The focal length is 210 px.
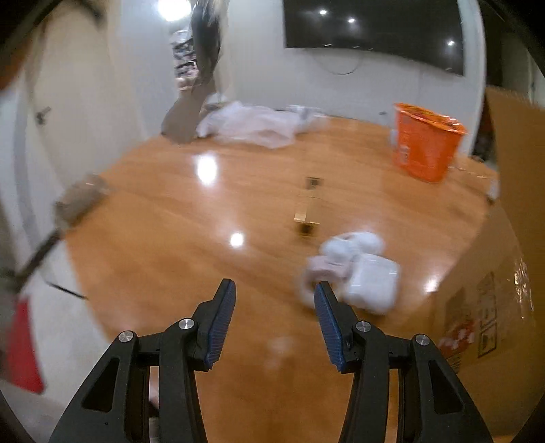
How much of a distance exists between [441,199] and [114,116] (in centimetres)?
205.0

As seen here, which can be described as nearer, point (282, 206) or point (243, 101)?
point (282, 206)

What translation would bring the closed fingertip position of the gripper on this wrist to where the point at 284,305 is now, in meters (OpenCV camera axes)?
(0.009, 0.024, 0.036)

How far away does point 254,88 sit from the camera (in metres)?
1.92

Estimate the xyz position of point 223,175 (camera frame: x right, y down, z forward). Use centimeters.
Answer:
(-7.9, -9.3, 32.5)

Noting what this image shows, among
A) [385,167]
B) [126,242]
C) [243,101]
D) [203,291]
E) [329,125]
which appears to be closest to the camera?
[203,291]

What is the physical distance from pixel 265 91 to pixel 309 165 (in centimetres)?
211.2

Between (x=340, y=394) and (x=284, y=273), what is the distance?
0.12 meters

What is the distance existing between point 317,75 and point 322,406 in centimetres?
213.8

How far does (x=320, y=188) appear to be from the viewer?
0.28 meters

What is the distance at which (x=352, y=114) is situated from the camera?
162.5 centimetres

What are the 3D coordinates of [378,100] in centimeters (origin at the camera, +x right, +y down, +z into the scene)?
(92.6, -114.6, 138.2)

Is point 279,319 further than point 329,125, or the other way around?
point 329,125

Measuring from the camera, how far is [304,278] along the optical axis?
169mm

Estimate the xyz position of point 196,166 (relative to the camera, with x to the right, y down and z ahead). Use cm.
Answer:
(-14.1, -12.4, 36.1)

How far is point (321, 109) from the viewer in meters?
1.76

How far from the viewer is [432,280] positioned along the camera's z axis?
16.0 cm

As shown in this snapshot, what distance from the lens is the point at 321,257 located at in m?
0.18

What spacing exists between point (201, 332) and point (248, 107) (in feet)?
1.34

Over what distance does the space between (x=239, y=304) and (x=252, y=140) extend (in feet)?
1.02

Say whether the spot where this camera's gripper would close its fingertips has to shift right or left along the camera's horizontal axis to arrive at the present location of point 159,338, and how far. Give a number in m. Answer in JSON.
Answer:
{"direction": "left", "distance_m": 0.047}

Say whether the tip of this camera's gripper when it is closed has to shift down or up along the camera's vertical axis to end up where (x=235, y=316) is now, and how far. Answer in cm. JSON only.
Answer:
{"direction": "down", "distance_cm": 3.2}

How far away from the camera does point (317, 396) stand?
0.363 ft

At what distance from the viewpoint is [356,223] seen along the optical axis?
0.22m

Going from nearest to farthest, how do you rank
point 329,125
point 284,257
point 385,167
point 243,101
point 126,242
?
point 284,257 → point 126,242 → point 385,167 → point 329,125 → point 243,101

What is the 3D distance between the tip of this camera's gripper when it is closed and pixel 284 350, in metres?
0.05

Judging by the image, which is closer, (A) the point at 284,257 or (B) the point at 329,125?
(A) the point at 284,257
